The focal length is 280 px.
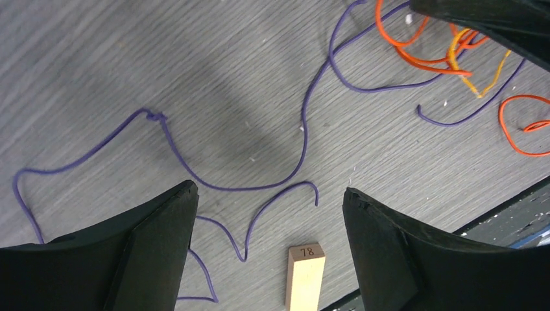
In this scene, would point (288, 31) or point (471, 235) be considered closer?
point (288, 31)

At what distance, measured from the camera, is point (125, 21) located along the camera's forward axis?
122 mm

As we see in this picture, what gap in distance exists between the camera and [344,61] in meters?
0.151

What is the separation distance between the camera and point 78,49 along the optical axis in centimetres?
12.4

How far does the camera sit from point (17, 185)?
0.148m

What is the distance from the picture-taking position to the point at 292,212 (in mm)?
197

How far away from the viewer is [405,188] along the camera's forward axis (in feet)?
0.679

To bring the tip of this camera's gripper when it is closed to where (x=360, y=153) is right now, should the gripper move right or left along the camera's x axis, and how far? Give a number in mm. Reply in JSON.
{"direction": "right", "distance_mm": 59}

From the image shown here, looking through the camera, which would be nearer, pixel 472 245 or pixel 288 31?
pixel 472 245

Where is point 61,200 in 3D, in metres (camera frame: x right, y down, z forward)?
(-0.121, 0.025, 0.158)

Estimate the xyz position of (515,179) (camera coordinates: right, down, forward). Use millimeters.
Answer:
(198, 19, 228)

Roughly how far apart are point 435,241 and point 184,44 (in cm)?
12.7

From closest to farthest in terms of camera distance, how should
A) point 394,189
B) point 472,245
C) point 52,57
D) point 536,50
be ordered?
point 472,245, point 536,50, point 52,57, point 394,189

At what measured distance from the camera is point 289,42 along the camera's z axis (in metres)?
0.141

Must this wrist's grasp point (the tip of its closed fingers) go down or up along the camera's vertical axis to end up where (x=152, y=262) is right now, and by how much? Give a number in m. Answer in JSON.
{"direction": "down", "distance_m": 0.017}

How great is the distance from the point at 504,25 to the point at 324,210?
0.466ft

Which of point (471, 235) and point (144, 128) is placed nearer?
point (144, 128)

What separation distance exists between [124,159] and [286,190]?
0.098 metres

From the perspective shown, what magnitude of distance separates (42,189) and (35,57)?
0.236 ft

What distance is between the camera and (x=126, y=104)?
0.457 ft

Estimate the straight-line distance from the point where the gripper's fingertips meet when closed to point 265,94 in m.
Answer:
0.052

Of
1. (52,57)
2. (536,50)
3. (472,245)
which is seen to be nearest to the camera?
(472,245)

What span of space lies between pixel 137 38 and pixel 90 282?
10.6 centimetres

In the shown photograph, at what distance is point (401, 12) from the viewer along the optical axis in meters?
0.144

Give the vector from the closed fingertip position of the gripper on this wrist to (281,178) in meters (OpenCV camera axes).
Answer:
(0.008, -0.004, 0.031)

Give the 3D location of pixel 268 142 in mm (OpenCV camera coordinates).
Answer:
(-4, -8, 166)

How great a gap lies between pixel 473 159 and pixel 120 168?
0.239 meters
